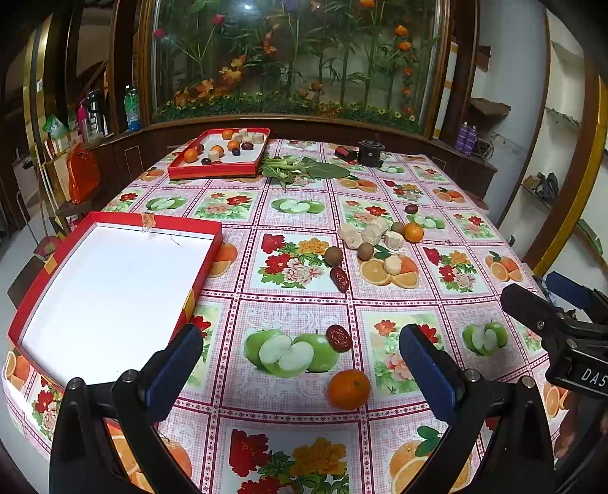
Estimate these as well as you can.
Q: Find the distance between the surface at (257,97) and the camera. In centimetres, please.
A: 112.3 centimetres
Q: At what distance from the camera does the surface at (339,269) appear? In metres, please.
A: 0.265 metres
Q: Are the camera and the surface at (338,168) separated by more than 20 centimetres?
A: yes
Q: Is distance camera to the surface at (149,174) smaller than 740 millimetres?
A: yes
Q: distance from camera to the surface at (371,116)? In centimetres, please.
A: 120.1 centimetres
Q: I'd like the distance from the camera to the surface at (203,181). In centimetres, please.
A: 43.5 centimetres
